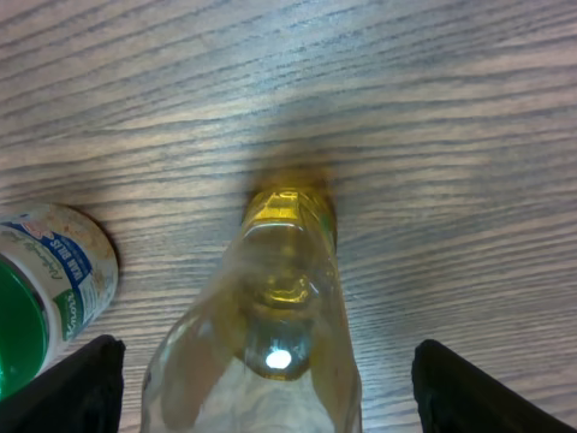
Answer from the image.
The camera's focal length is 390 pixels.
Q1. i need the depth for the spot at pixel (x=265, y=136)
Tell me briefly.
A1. I'd estimate 18.2 cm.

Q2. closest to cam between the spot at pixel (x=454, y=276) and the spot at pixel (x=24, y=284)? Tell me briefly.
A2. The spot at pixel (x=24, y=284) is in front.

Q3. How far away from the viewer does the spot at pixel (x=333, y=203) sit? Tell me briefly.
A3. Somewhere near 18.9 cm.

